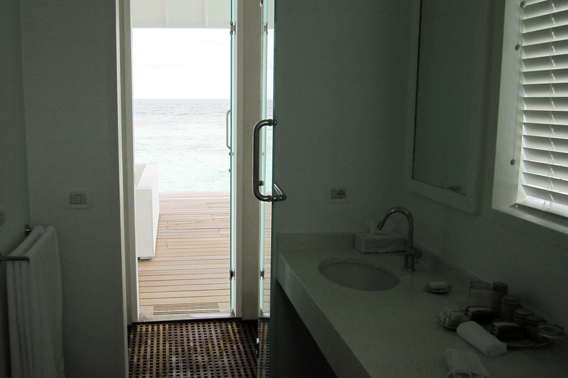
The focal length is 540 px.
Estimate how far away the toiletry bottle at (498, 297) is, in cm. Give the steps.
Endpoints: (499, 281), (498, 317)
Actual size ~ 10.9 cm
Apparent size = sqrt((499 - 498)**2 + (317 - 281)**2) = 36 px
Distance = focal length * actual size / apparent size = 540 * 10.9 / 36 = 163.5 cm
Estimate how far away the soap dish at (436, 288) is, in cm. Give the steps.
Endpoints: (424, 286), (451, 288)
Actual size ~ 9.2 cm
Apparent size = sqrt((451 - 424)**2 + (288 - 286)**2) = 27 px
Distance = focal length * actual size / apparent size = 540 * 9.2 / 27 = 184.0 cm
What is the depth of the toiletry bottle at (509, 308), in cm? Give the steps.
Endpoints: (510, 294), (510, 321)
Actual size ~ 7.9 cm
Apparent size = 321 - 294 = 27 px
Distance = focal length * actual size / apparent size = 540 * 7.9 / 27 = 158.0 cm
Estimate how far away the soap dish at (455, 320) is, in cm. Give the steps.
Endpoints: (437, 320), (468, 320)
Actual size ~ 9.1 cm
Apparent size = 468 - 437 = 31 px
Distance = focal length * actual size / apparent size = 540 * 9.1 / 31 = 158.5 cm
